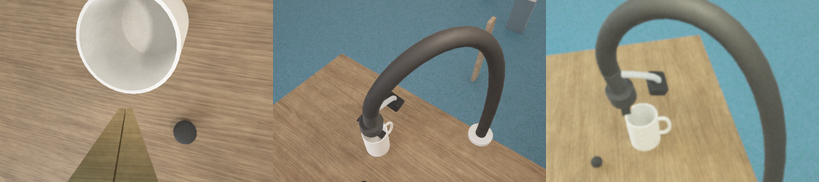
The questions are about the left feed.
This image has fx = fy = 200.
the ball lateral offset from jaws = 2.6 inches to the right
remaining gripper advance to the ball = 4.3 inches
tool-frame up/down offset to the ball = 4.8 inches down
